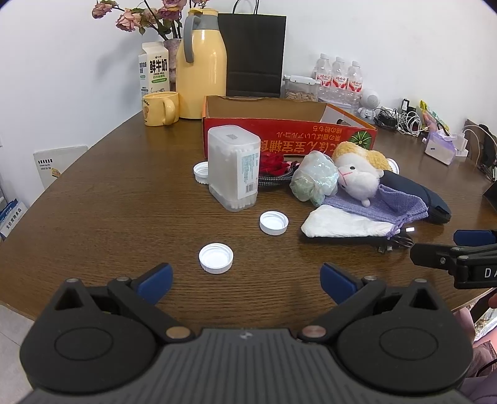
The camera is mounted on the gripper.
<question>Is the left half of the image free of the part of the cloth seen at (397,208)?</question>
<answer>Yes</answer>
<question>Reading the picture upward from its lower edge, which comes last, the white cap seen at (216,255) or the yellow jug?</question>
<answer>The yellow jug</answer>
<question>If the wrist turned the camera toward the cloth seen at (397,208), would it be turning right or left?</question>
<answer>Right</answer>
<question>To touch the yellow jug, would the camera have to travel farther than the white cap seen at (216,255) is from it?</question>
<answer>Yes</answer>
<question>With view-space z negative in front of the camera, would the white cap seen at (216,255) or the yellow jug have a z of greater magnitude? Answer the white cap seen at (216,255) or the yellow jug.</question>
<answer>The yellow jug</answer>
